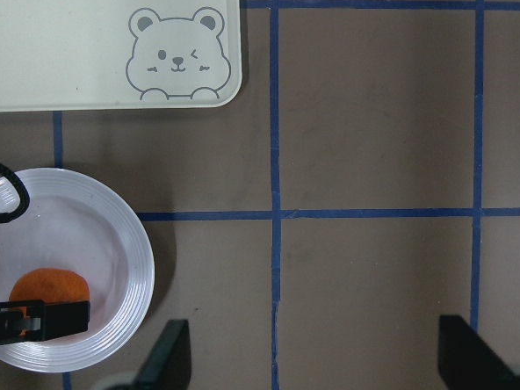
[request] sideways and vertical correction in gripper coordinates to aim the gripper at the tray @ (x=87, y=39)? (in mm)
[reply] 227 millimeters to the left; 178 millimeters up.
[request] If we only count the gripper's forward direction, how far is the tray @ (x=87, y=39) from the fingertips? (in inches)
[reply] 12.3 inches.
